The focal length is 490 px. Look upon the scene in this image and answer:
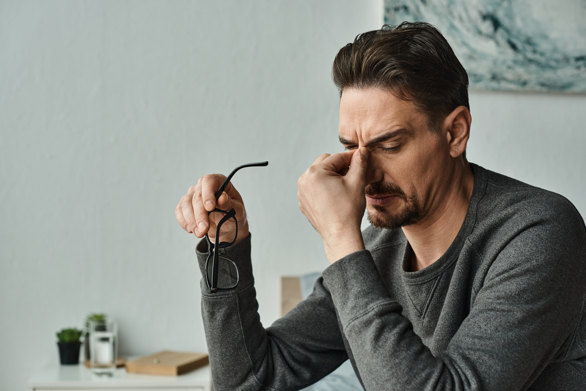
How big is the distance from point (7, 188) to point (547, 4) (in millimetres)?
2428

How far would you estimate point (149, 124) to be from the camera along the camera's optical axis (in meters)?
2.11

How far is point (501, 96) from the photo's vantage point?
2.19 metres

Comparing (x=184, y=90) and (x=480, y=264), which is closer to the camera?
(x=480, y=264)

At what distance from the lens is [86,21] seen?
2082 mm

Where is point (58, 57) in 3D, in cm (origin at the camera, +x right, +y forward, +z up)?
(-100, 208, 58)

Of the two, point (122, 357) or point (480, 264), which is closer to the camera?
point (480, 264)

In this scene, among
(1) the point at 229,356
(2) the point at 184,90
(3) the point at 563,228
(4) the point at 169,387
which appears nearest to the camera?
(3) the point at 563,228

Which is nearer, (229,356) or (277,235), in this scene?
(229,356)

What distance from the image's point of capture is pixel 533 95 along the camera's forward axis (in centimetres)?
219

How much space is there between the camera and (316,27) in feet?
7.07

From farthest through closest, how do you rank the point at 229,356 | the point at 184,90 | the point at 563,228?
the point at 184,90 > the point at 229,356 > the point at 563,228

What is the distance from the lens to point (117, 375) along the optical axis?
1863mm

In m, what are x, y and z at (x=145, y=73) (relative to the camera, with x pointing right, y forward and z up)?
(-0.63, 2.11, 0.52)

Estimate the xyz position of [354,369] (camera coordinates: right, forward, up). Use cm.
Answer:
(14, 114, -40)

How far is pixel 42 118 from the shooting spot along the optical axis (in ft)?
6.81

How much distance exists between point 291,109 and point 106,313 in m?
1.19

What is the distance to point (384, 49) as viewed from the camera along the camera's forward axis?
1.02m

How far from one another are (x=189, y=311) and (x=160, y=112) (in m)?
0.87

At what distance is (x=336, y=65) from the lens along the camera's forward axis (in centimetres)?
112

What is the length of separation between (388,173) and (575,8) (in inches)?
67.1

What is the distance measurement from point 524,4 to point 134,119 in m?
1.74

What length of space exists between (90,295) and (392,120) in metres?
1.67
